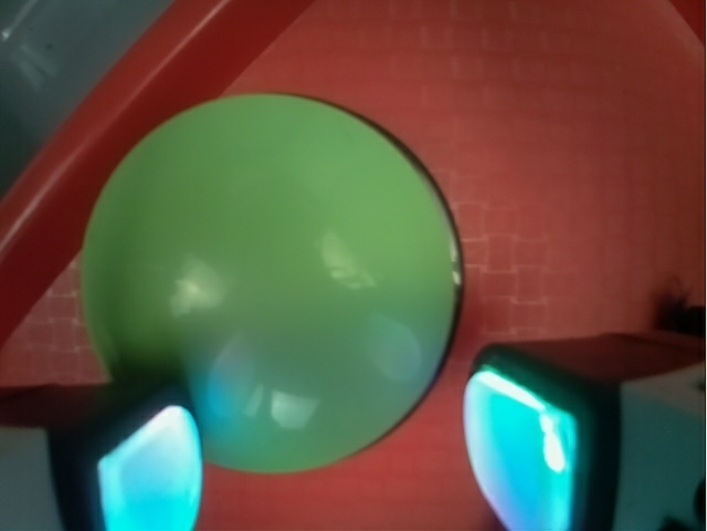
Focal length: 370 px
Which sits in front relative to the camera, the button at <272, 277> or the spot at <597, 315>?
the button at <272, 277>
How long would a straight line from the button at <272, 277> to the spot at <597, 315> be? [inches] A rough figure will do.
3 inches
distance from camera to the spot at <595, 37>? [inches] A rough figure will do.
4 inches
